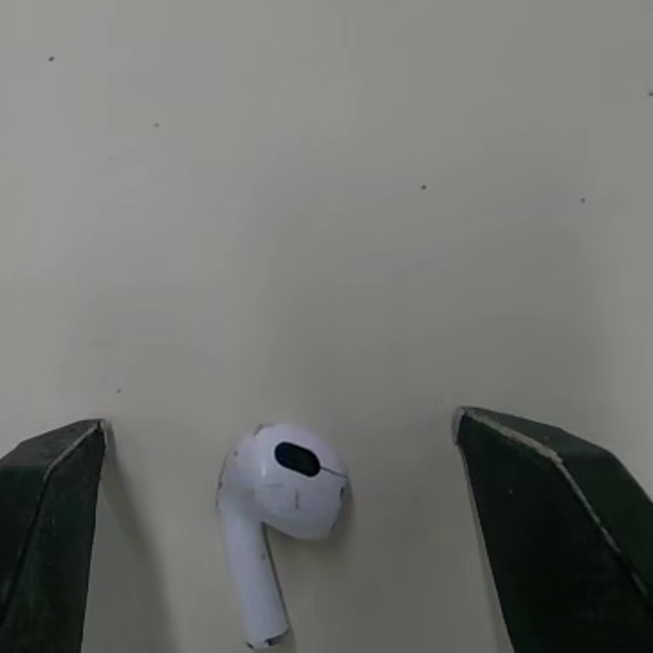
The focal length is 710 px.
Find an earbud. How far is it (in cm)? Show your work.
Pixel: (280, 507)
Edge pixels: (236, 591), (308, 430)
Apparent size = sqrt((308 - 236)**2 + (591 - 430)**2) = 176 px
Physical size ~ 2.5 cm
Distance from the camera = focal length * physical size / apparent size = 710 * 2.5 / 176 = 10.1 cm
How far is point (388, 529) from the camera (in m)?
0.10
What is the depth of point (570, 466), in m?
0.07
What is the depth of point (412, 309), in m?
0.10
